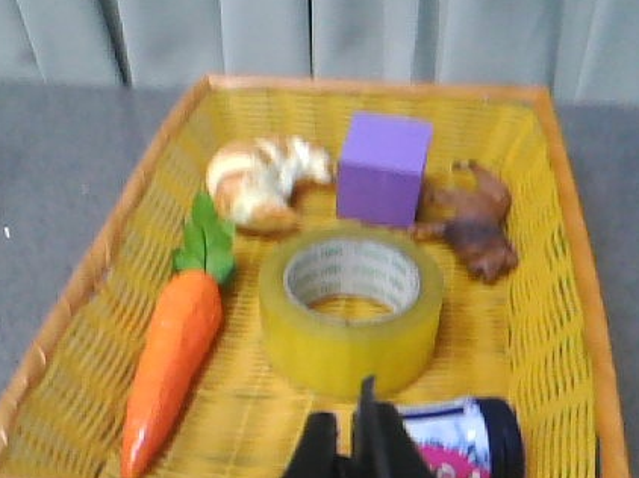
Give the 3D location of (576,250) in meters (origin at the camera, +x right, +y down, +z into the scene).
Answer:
(0.151, 0.007, 0.436)

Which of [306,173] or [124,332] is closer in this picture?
[124,332]

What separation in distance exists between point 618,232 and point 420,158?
17.2 cm

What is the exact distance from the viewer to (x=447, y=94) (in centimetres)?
58.5

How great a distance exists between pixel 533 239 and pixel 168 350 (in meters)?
0.24

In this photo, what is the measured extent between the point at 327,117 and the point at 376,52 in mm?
164

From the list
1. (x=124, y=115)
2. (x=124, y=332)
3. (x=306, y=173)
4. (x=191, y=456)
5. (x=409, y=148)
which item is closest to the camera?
(x=191, y=456)

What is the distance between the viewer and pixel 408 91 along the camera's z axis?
23.10 inches

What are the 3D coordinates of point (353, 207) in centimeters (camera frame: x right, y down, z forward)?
(2.5, -2.3, 54.3)

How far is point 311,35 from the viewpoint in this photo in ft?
2.41

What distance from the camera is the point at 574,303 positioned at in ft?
1.36

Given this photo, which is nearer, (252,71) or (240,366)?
(240,366)

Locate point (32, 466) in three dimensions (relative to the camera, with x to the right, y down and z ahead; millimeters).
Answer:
(-134, 106, 351)

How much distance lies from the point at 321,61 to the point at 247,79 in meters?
0.16

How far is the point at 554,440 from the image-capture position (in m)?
0.37

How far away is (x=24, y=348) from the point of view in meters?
0.48

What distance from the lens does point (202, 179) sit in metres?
0.56

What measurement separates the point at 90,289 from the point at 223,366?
90 mm

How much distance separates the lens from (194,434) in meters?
0.41

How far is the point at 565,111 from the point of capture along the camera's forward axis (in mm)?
722

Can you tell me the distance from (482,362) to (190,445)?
178 millimetres

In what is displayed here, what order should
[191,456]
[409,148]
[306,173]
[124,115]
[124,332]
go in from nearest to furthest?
[191,456]
[124,332]
[409,148]
[306,173]
[124,115]
